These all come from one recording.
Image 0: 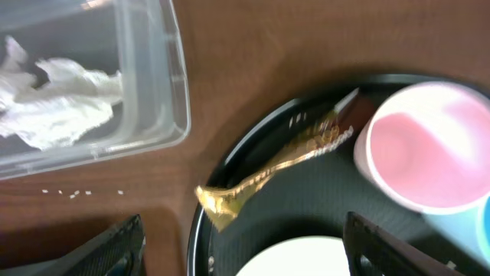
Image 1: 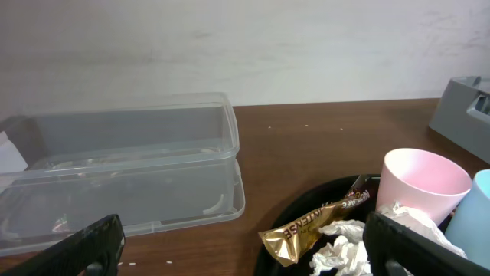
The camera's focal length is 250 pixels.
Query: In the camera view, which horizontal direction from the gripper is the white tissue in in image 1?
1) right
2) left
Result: 1
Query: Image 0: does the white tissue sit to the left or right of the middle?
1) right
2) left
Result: 2
